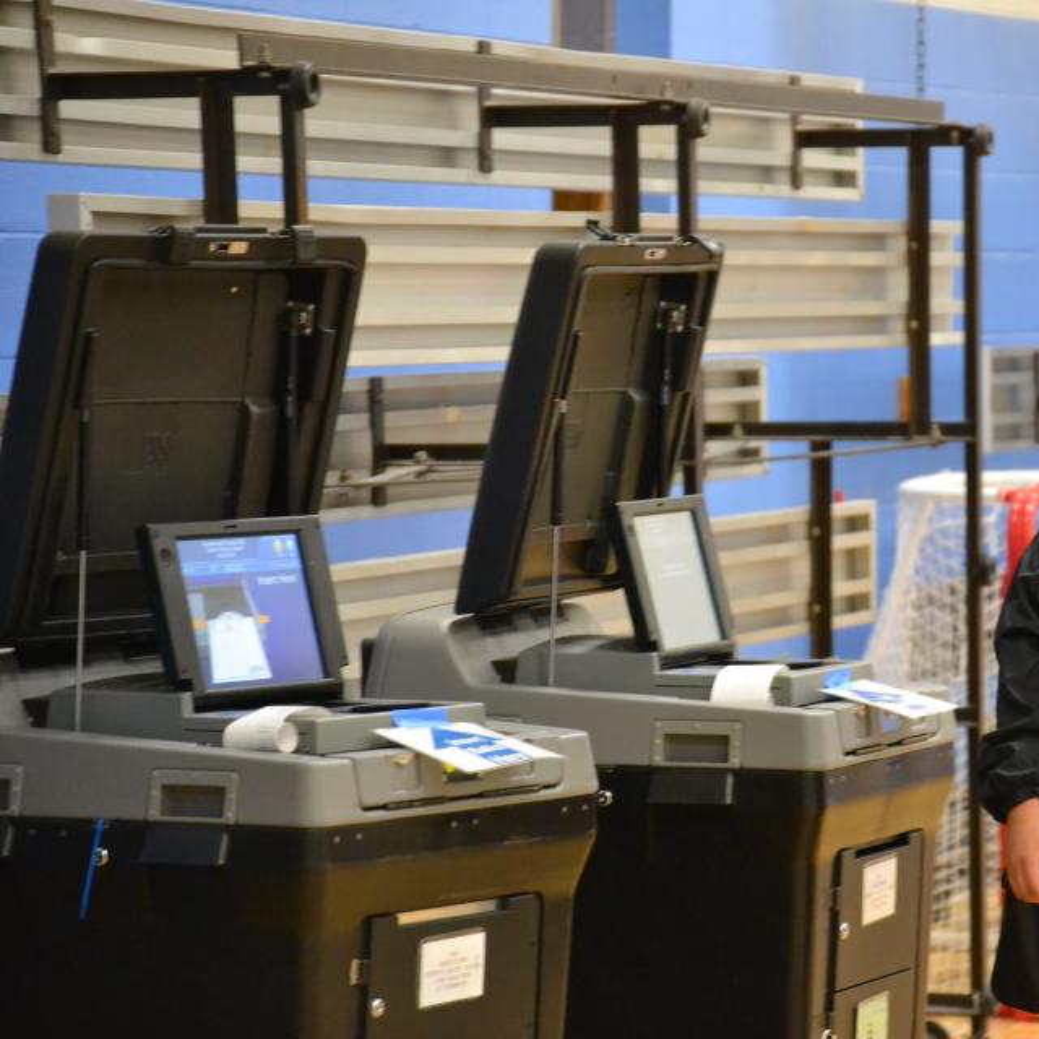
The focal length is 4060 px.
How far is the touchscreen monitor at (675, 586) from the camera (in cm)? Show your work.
Edges: (657, 499), (689, 658)
Actual size ≈ 24.4 cm
Apparent size = √((689 − 657)² + (658 − 499)²) = 162 px
Distance from the camera = focal length × actual size ÷ apparent size = 4060 × 24.4 ÷ 162 = 611.5 cm
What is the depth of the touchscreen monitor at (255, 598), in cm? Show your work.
Edges: (155, 609), (338, 609)
Actual size ≈ 22.5 cm
Apparent size = 338 − 155 = 183 px
Distance from the camera = focal length × actual size ÷ apparent size = 4060 × 22.5 ÷ 183 = 499.2 cm
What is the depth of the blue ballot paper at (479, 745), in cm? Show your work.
Edges: (374, 731), (560, 757)
Actual size ≈ 21.6 cm
Apparent size = √((560 − 374)² + (757 − 731)²) = 188 px
Distance from the camera = focal length × actual size ÷ apparent size = 4060 × 21.6 ÷ 188 = 466.5 cm
